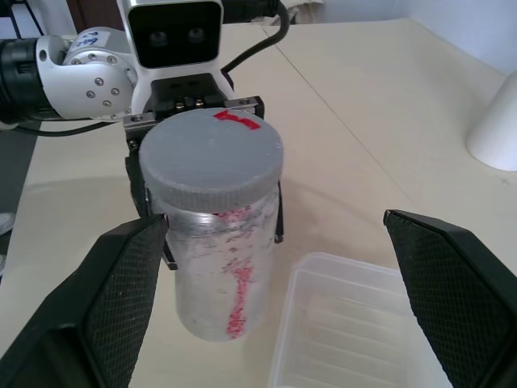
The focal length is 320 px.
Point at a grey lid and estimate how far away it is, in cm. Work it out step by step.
Pixel: (205, 163)
Opposite edges: (140, 160), (282, 160)
Size in pixels = 282 - 140 = 142 px
Physical size ≈ 4.5 cm
Depth = focal length × physical size / size in pixels = 320 × 4.5 / 142 = 10.1 cm
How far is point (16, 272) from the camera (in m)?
0.254
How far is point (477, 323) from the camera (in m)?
0.062
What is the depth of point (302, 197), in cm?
33.7
